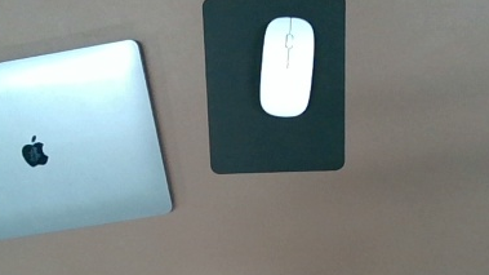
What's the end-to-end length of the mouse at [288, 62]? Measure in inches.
4.5 inches
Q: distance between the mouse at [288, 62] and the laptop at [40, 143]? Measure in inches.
12.3 inches
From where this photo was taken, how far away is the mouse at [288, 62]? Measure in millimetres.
567 millimetres
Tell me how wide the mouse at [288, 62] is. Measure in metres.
0.059 metres
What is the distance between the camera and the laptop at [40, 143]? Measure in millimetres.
602 millimetres
